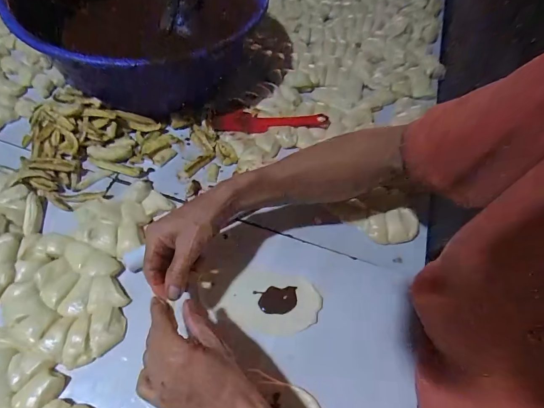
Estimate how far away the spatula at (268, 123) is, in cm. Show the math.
Endpoints: (211, 121), (329, 125)
Actual size: about 20.7 cm
Size in the image = sqrt((329 - 211)^2 + (125 - 121)^2) = 118 px
Focal length: about 320 px
Depth = focal length * actual size / size in the image = 320 * 20.7 / 118 = 56.1 cm
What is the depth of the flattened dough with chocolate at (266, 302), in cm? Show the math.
Endpoints: (214, 303), (317, 322)
Actual size: about 14.2 cm
Size in the image = sqrt((317 - 214)^2 + (322 - 303)^2) = 105 px
Depth = focal length * actual size / size in the image = 320 * 14.2 / 105 = 43.3 cm
